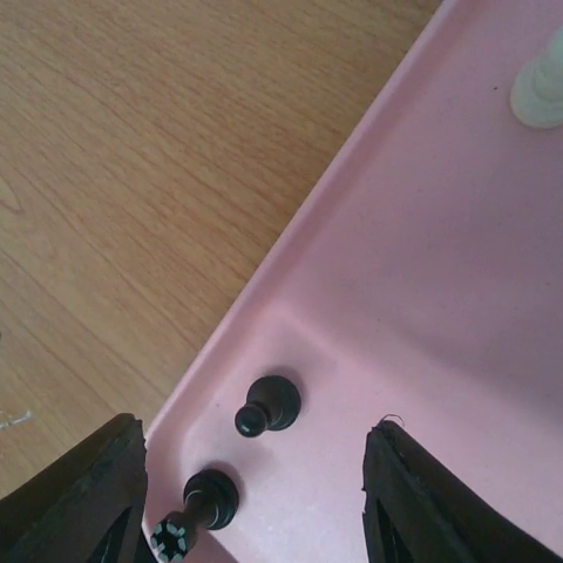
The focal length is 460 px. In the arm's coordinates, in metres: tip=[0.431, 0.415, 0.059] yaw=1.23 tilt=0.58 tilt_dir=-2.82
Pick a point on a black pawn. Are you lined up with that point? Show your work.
Black pawn: pixel (272, 399)
Going straight down, the gripper lands at: (310, 399)
Error right in the image ≈ -0.008 m
Error up in the image ≈ 0.001 m
Image right, in the arm's axes = (cos(yaw), sin(yaw)) = (cos(1.23), sin(1.23)) = (0.334, 0.942)
Image up, in the arm's axes = (-sin(yaw), cos(yaw)) = (-0.942, 0.334)
Move = error right × image right + error up × image up = -0.008 × (0.334, 0.942) + 0.001 × (-0.942, 0.334) = (-0.004, -0.007) m
Goal = tip + move = (0.431, 0.415) + (-0.004, -0.007) = (0.427, 0.408) m
Distance to move = √((-0.004)² + (-0.007)²) = 0.008 m
Lined up (within 0.02 m)? 0.008 < 0.02, so yes
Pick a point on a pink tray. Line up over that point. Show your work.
Pink tray: pixel (442, 287)
Going straight down, the gripper lands at: (310, 399)
Error right in the image ≈ 0.035 m
Error up in the image ≈ 0.033 m
Image right, in the arm's axes = (cos(yaw), sin(yaw)) = (cos(1.23), sin(1.23)) = (0.334, 0.942)
Image up, in the arm's axes = (-sin(yaw), cos(yaw)) = (-0.942, 0.334)
Move = error right × image right + error up × image up = 0.035 × (0.334, 0.942) + 0.033 × (-0.942, 0.334) = (-0.019, 0.044) m
Goal = tip + move = (0.431, 0.415) + (-0.019, 0.044) = (0.412, 0.459) m
Distance to move = √((-0.019)² + 0.044²) = 0.048 m
Lined up before the move (within 0.02 m)? 0.048 ≥ 0.02, so no
